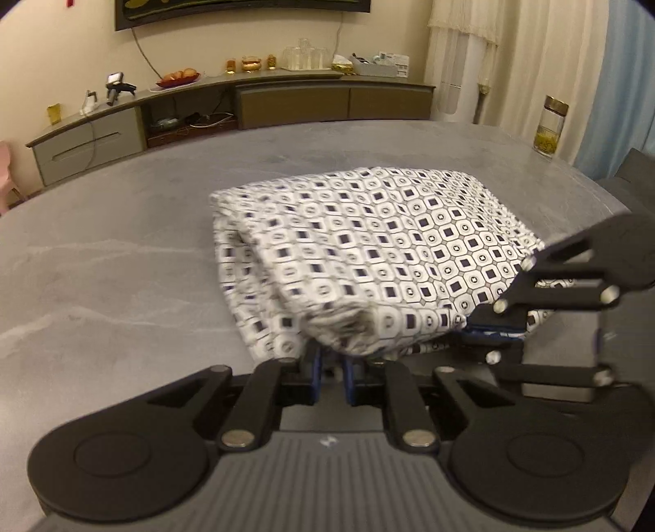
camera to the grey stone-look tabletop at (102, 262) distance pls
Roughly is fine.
22 centimeters or so.

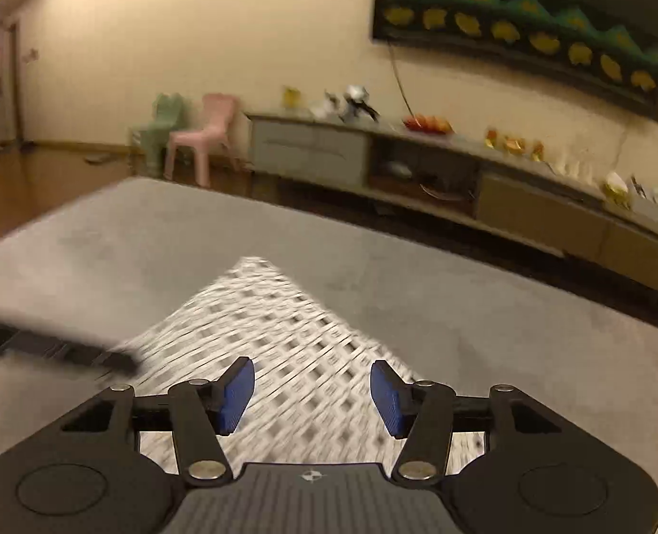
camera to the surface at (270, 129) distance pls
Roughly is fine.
163 centimeters or so.

